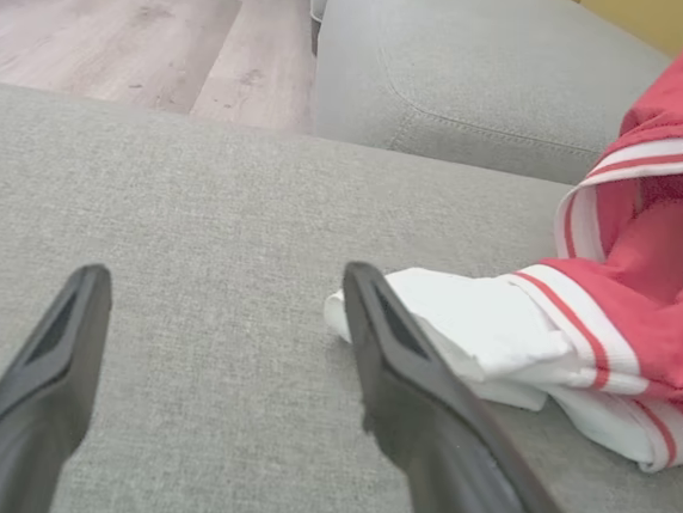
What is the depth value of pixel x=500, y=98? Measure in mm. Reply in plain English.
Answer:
From where the picture was taken, pixel x=500, y=98 is about 646 millimeters away.
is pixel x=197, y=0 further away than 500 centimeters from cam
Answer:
no
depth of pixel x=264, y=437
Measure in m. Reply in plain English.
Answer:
Seen from the camera, pixel x=264, y=437 lies at a depth of 0.183 meters.
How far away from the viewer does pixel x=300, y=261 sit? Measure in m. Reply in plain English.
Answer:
The distance between the lens and pixel x=300, y=261 is 0.260 meters.
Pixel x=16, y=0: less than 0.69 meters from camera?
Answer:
no
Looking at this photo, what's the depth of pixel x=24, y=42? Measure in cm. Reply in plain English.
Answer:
Pixel x=24, y=42 lies at roughly 133.5 centimeters from the camera.
